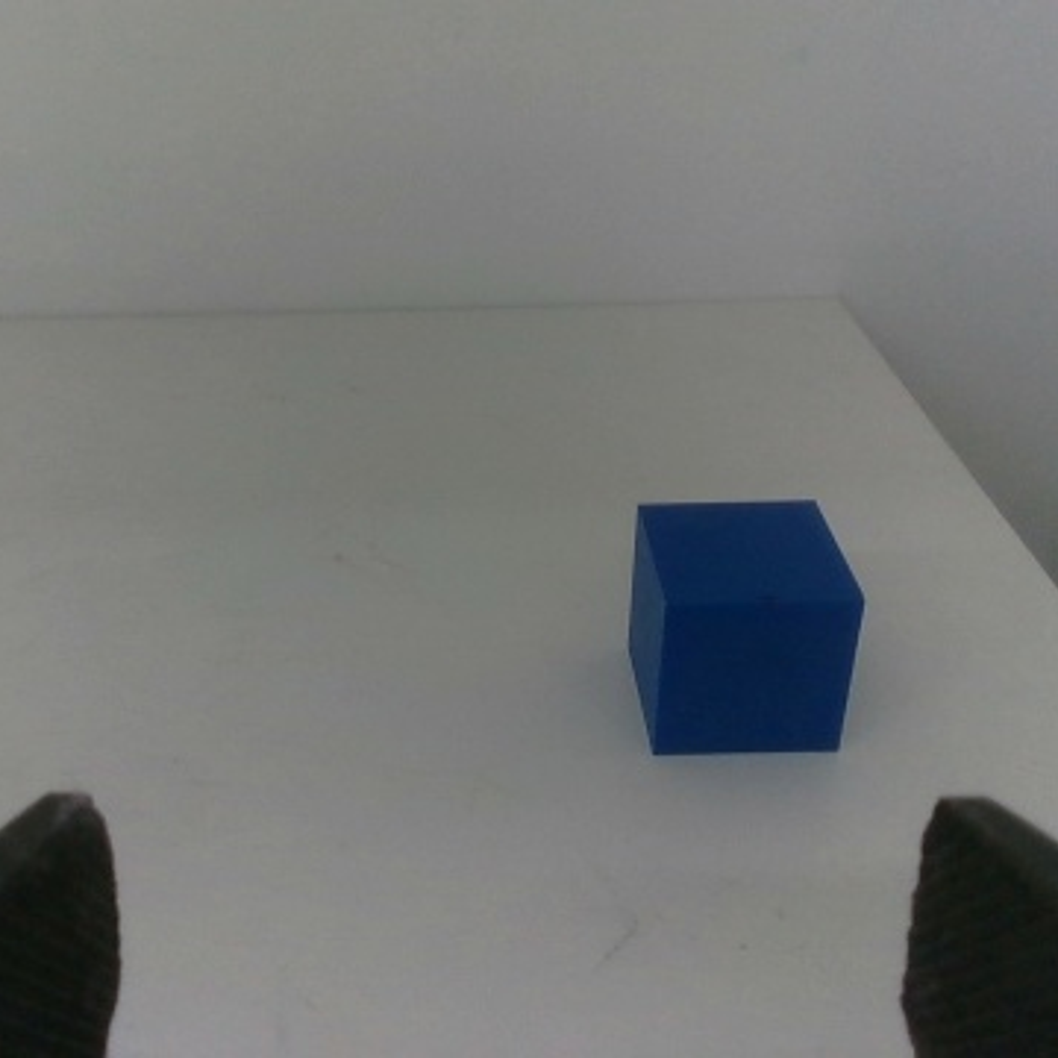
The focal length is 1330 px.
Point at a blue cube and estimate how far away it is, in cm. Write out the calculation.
Location: (745, 624)
Opposite edges: (746, 504), (746, 750)
Span in the image = 750 - 504 = 246 px
True span ≈ 6.9 cm
Depth = focal length * true span / span in the image = 1330 * 6.9 / 246 = 37.3 cm
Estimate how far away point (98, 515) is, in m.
0.478
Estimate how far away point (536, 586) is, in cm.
43.7
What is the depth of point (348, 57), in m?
0.583
